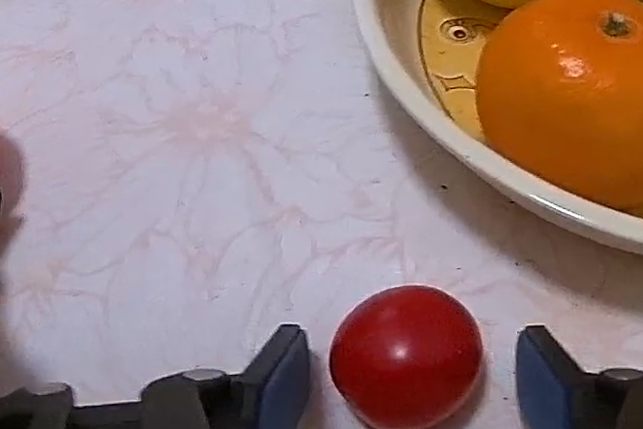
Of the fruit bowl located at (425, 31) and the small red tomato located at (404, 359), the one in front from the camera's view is the small red tomato.
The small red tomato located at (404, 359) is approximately 2.8 centimetres in width.
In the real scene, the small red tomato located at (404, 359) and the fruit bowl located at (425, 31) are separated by 12.5 centimetres, point to point.
